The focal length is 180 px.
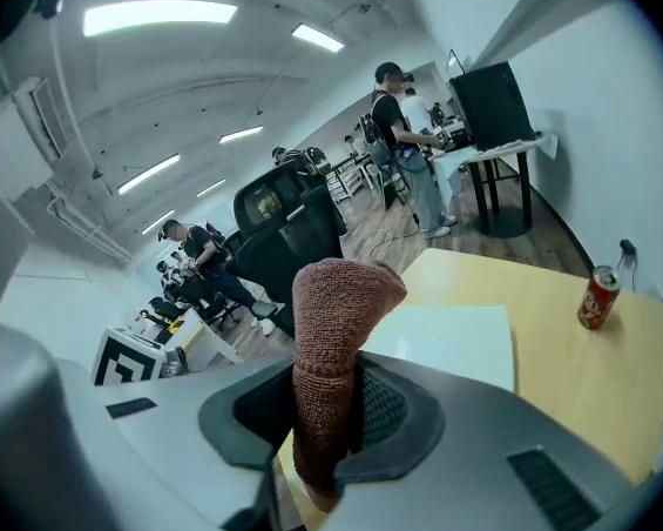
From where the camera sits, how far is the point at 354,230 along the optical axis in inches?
115.59

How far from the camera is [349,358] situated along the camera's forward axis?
78mm

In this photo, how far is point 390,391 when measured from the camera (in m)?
0.064

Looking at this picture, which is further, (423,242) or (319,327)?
(423,242)

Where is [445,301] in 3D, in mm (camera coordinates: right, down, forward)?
(242, 77, 339)

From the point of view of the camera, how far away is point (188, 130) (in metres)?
2.648

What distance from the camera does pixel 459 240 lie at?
1435 mm

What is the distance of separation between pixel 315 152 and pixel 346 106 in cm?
276.9

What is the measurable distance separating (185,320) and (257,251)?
56.21 inches

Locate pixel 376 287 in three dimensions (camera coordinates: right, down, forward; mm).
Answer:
(23, 11, 88)

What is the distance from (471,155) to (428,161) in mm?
504

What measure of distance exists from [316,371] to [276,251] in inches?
24.02

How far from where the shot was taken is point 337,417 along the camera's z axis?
73 millimetres

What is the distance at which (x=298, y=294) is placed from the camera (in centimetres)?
8.9

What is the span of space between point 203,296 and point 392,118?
10.351ft

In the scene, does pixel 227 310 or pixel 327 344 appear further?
pixel 227 310

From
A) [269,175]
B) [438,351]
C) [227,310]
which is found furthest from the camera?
[227,310]

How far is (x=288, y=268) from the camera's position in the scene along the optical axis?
0.708 m

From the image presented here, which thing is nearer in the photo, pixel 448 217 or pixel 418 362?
pixel 418 362

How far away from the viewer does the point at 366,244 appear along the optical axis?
2.332 meters

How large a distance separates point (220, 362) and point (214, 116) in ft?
15.551

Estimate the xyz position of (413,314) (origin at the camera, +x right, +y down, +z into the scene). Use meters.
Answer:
(0.144, 0.086, 0.291)

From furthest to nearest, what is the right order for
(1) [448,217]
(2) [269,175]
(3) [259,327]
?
(3) [259,327]
(1) [448,217]
(2) [269,175]
